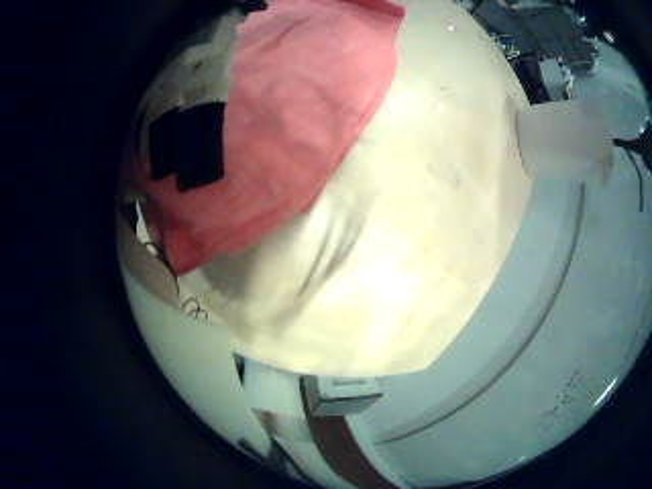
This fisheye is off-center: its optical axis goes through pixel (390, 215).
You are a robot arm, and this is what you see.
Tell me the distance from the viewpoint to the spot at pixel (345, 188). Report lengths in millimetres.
129 millimetres.
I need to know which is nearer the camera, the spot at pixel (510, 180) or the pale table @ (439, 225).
The pale table @ (439, 225).
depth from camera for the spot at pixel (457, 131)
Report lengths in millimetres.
170 millimetres.
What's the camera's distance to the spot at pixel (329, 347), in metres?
0.152 metres.
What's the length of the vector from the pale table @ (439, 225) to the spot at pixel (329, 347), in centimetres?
21.7 centimetres.
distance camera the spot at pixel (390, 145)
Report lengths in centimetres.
13.8 centimetres.
